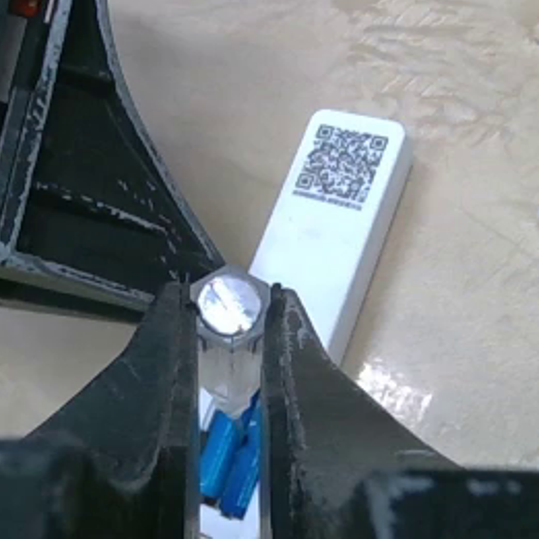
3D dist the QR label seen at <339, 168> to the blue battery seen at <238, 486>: 11 centimetres
